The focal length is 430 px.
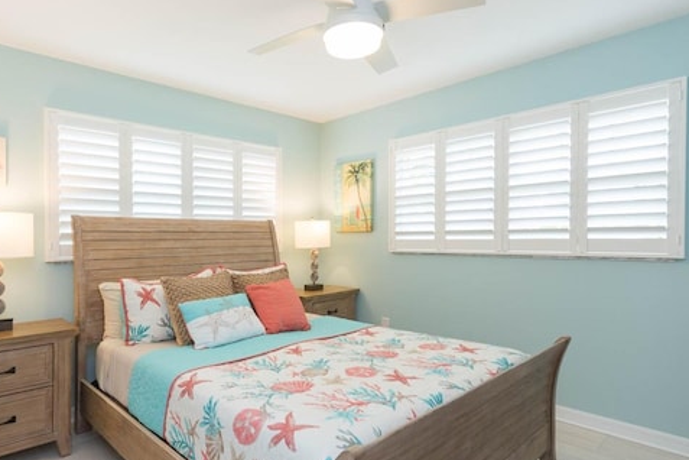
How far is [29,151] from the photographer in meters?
2.73

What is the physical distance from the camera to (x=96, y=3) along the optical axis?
2.26 m

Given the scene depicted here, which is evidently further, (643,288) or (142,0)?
(643,288)

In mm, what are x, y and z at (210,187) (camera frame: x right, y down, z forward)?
(-1220, -381, 3755)

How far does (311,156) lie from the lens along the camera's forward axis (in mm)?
4738

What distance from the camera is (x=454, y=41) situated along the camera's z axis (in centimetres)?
295

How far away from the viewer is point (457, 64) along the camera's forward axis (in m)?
3.35

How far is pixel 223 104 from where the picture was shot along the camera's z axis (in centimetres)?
390

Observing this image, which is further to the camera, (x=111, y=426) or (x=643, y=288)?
(x=643, y=288)

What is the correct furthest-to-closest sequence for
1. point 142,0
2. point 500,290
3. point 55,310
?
point 500,290 → point 55,310 → point 142,0

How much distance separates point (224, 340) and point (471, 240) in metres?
2.15

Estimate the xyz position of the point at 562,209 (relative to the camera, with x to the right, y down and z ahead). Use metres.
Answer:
(1.51, -0.14, 3.18)

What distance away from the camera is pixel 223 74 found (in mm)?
3322

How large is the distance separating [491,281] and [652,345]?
1.04 m

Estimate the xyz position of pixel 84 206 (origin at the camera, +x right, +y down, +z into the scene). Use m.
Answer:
(-1.92, -0.18, 2.97)

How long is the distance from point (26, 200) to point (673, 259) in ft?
13.5

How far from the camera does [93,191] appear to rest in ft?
9.92

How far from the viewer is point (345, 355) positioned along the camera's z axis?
230 centimetres

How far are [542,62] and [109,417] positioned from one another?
3722mm

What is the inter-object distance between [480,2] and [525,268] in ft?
6.71

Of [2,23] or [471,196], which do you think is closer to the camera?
[2,23]

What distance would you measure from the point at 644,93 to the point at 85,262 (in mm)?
3790

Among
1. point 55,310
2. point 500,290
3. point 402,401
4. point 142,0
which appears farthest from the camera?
point 500,290
